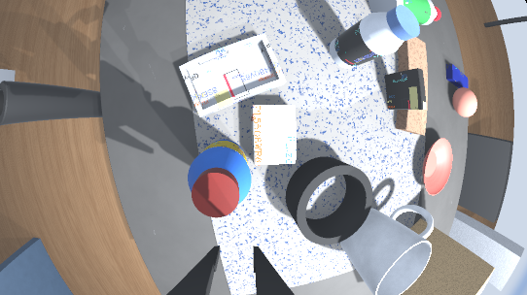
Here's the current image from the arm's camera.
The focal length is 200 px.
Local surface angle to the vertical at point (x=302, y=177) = 0°
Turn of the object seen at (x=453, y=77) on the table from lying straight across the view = 6°
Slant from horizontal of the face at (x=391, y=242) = 88°
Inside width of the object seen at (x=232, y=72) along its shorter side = 4.8 cm
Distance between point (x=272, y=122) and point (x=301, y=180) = 6.7 cm
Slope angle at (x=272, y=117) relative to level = 0°
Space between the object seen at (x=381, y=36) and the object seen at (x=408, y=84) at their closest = 4.8 cm
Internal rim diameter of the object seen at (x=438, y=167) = 9.7 cm
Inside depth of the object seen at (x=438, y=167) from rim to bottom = 2.4 cm
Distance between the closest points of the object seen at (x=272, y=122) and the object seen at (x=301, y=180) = 1.6 cm
